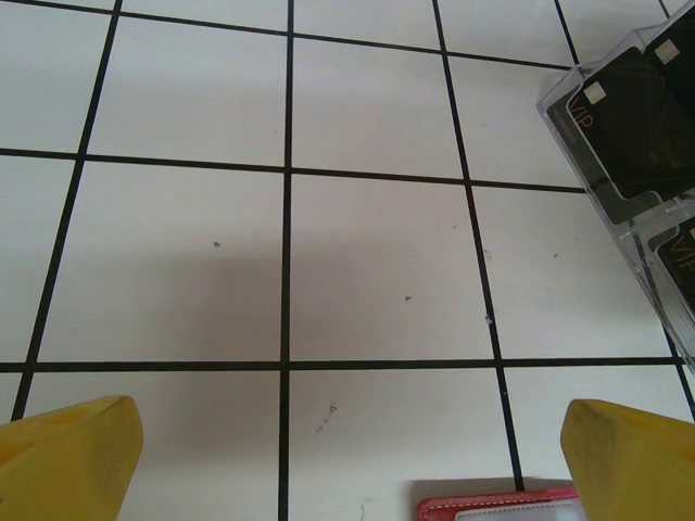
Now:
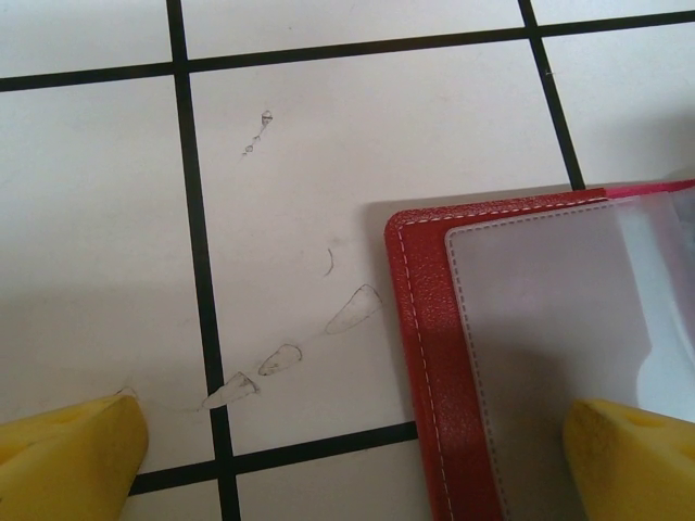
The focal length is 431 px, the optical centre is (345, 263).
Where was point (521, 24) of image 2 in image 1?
[492, 356]
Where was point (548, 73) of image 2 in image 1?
[505, 392]
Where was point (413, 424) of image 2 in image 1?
out of view
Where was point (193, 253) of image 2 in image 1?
[279, 499]
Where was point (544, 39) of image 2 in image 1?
[505, 369]
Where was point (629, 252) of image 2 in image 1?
out of view
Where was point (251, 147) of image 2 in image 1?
[321, 427]
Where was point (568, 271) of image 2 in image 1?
out of view
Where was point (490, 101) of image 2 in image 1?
[468, 409]
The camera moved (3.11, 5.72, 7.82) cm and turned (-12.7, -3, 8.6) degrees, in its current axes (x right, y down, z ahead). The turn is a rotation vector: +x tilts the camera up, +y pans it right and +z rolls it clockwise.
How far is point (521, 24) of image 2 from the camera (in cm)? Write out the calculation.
Same point in image 1: (492, 356)
Lens distortion: small
With the camera's turn undone = (492, 356) rotated by (12.7, 3, -8.6) degrees = (520, 236)
Parallax in y = 236 - 24 = 212 px
Pixels from centre = 236 - 263 = -27 px
Depth = (focal length × move down - pixels from centre × move ahead) / parallax = (431 × 5.72 - (-27) × 7.82) / 212 = (2465.32 - (-211.14)) / 212 = 2676.46 / 212 = 12.6 cm
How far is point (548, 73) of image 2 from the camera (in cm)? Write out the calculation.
Same point in image 1: (505, 392)
Lens distortion: small
With the camera's turn undone = (505, 392) rotated by (12.7, 3, -8.6) degrees = (535, 269)
Parallax in y = 269 - 73 = 196 px
Pixels from centre = 269 - 263 = 6 px
Depth = (focal length × move down - pixels from centre × move ahead) / parallax = (431 × 5.72 - 6 × 7.82) / 196 = (2465.32 - 46.92) / 196 = 2418.4 / 196 = 12.3 cm
